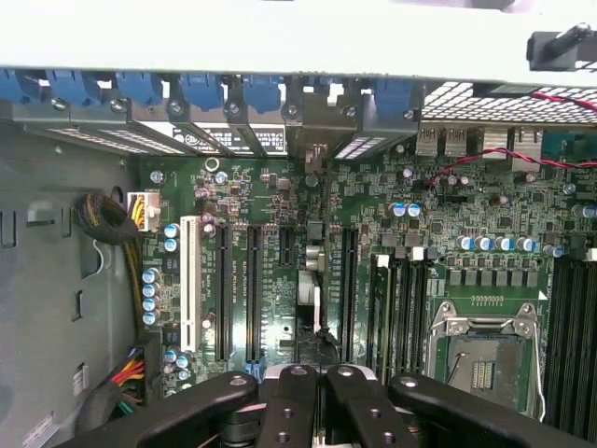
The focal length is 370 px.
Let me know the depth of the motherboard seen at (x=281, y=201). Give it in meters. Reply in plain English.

The motherboard seen at (x=281, y=201) appears at a camera distance of 0.239 meters.

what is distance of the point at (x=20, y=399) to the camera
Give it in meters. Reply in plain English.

The range from the camera to the point at (x=20, y=399) is 0.146 meters.

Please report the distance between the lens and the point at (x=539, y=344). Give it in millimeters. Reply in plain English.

Along the camera's viewing axis, the point at (x=539, y=344) is 250 millimeters out.

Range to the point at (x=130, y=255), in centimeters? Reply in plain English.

The distance from the camera to the point at (x=130, y=255) is 23.1 centimeters.

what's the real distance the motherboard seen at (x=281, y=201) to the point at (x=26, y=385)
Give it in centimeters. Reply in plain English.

The actual distance between the motherboard seen at (x=281, y=201) and the point at (x=26, y=385) is close to 15.8 centimeters.

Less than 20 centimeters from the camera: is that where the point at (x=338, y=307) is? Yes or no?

no

